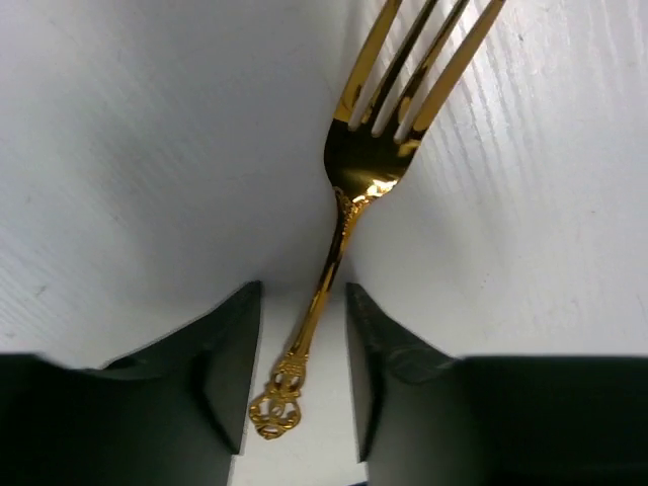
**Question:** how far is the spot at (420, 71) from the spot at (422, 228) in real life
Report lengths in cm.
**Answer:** 5.0 cm

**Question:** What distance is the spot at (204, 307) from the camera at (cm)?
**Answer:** 15.5 cm

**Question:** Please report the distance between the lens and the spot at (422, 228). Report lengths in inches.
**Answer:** 5.3 in

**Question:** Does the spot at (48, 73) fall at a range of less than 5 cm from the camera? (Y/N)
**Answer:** N

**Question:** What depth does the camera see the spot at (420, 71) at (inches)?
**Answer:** 4.2 in

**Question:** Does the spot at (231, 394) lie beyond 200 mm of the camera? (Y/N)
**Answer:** N

